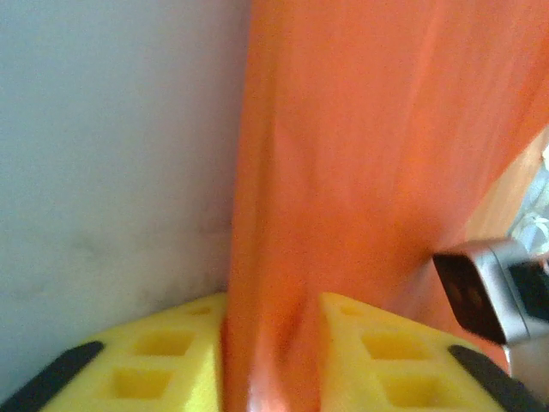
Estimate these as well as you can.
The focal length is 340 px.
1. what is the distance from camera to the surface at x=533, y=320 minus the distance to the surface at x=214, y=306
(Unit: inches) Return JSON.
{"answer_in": 1.9}
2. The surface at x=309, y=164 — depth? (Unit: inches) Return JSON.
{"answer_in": 3.6}
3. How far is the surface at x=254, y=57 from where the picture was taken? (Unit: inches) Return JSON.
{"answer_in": 2.9}
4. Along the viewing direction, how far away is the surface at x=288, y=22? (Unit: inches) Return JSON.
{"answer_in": 2.9}
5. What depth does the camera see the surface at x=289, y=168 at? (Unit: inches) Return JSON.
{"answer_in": 3.4}
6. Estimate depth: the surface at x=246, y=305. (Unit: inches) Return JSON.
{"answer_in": 3.2}
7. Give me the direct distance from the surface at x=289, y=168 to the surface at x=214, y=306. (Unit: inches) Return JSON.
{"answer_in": 1.5}
